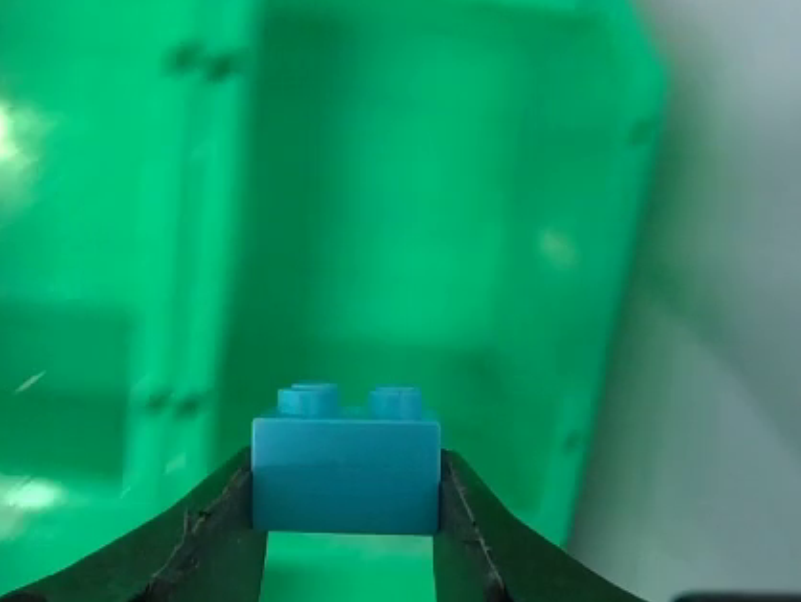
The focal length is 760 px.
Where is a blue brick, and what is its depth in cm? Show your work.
Pixel: (345, 463)
Edge pixels: (251, 457), (439, 461)
Size in the image = √((439 − 251)² + (461 − 457)²) = 188 px
True size ≈ 3.2 cm
Depth = focal length × true size ÷ size in the image = 760 × 3.2 ÷ 188 = 12.9 cm
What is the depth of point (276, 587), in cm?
31.0
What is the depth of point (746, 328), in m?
0.20
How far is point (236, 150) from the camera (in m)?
0.19
